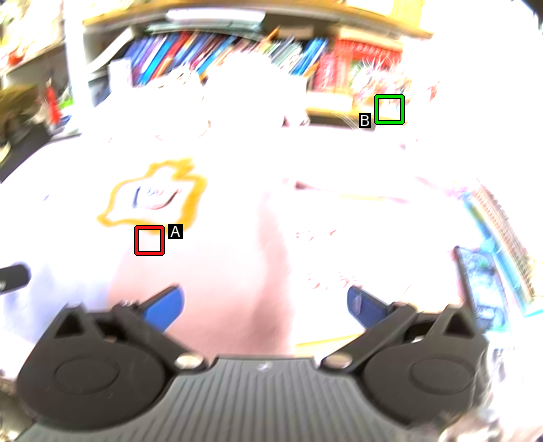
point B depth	0.603 metres
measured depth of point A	0.255 metres
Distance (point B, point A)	0.691 metres
